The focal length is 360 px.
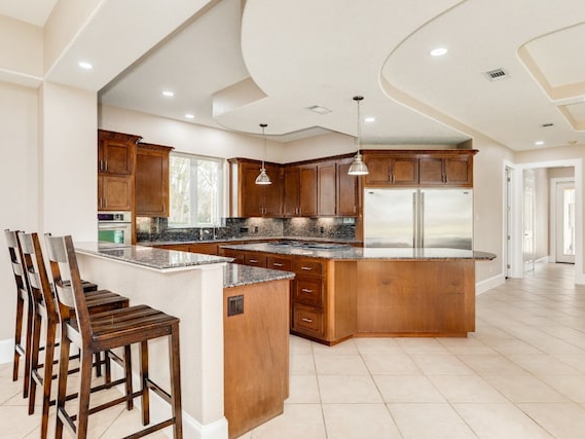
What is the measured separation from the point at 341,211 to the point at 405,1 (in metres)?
4.24

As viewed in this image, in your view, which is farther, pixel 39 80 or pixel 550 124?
pixel 550 124

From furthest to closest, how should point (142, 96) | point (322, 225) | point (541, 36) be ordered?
point (322, 225) > point (142, 96) > point (541, 36)

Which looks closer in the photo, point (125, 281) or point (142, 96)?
point (125, 281)

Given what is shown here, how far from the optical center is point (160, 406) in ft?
7.19

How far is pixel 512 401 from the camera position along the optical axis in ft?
8.17

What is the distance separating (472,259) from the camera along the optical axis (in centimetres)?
363

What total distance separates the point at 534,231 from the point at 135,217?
9613 millimetres

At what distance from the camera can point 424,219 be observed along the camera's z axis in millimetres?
5646

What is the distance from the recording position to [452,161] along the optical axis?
565cm

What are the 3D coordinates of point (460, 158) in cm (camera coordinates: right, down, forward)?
(265, -96, 565)

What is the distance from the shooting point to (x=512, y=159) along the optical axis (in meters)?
7.44

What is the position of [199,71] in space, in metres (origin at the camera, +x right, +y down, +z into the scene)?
(-1.03, -1.64, 3.94)

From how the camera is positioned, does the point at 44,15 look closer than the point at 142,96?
Yes

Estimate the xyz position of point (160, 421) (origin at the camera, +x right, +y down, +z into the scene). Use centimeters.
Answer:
(-81, 124, 219)

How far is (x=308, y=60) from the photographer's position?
292 cm

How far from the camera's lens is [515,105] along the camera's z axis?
4.49 metres

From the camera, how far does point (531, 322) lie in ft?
14.4

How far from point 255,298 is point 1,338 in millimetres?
2670

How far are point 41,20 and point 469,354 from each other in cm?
490

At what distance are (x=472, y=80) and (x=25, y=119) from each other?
4442mm

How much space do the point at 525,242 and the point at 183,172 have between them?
8151mm

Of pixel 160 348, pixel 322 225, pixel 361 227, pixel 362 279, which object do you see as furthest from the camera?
pixel 322 225
